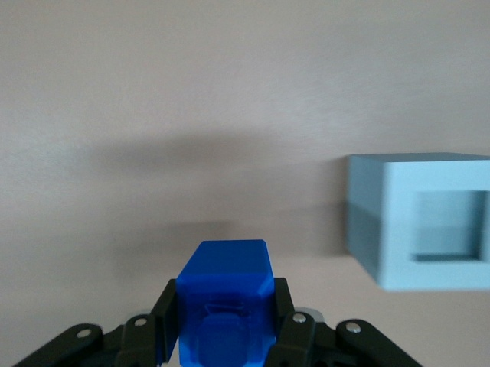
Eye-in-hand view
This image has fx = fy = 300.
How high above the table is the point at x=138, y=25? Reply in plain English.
It's 0.000 m up.
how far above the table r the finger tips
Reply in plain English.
The tips are 0.127 m up.
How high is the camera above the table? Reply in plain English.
The camera is at 0.271 m.
